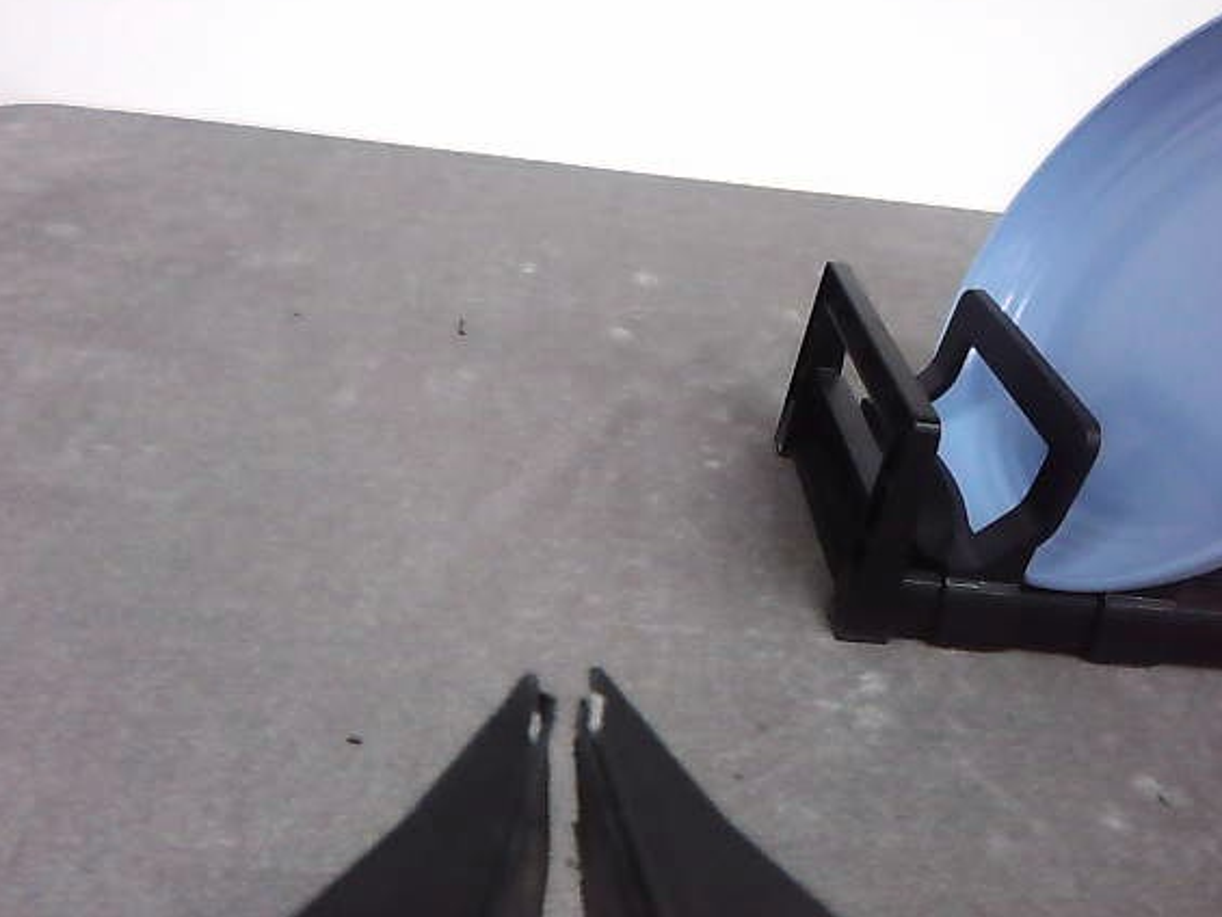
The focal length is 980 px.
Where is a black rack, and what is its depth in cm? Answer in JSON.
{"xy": [918, 576], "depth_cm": 30.8}
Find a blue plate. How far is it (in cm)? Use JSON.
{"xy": [1106, 258], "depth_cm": 36.6}
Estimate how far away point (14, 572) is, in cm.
29.4
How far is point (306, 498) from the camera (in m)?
0.341
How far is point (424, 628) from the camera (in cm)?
29.3
